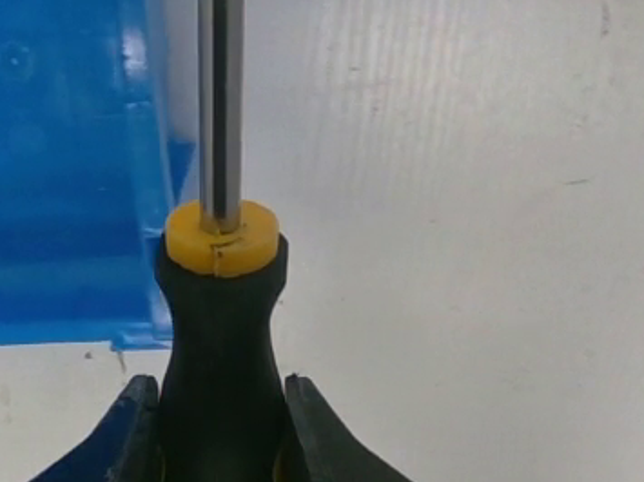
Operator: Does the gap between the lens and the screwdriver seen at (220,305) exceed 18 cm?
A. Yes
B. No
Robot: B. No
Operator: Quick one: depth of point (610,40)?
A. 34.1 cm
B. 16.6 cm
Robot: A. 34.1 cm
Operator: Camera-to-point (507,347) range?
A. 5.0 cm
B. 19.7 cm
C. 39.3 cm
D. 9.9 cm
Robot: C. 39.3 cm
